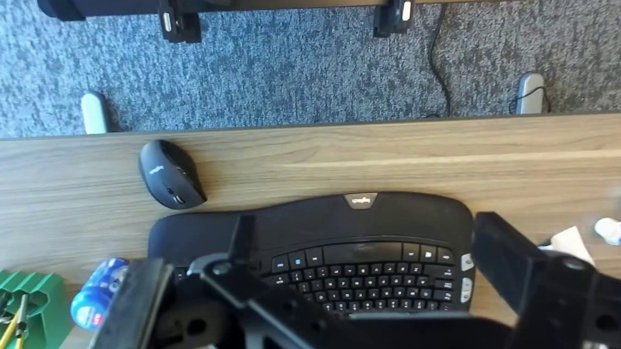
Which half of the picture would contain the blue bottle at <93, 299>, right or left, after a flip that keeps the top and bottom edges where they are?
right
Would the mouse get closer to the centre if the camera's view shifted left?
yes
